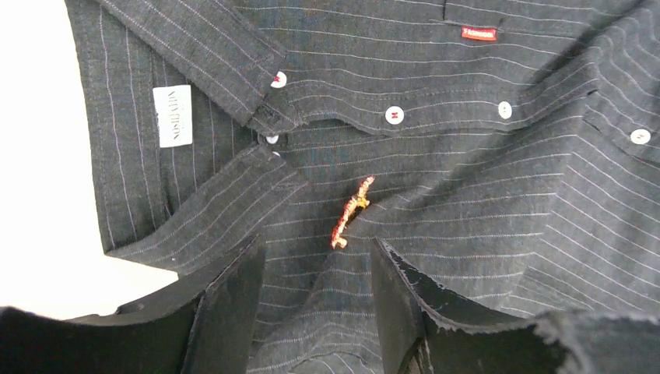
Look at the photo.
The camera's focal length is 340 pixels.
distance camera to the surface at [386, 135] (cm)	21.5
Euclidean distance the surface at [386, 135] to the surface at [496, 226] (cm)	8.6
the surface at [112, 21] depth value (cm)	17.9
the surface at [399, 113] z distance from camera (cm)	21.3
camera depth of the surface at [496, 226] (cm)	19.9
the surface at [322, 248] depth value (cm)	22.4
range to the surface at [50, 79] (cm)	17.9
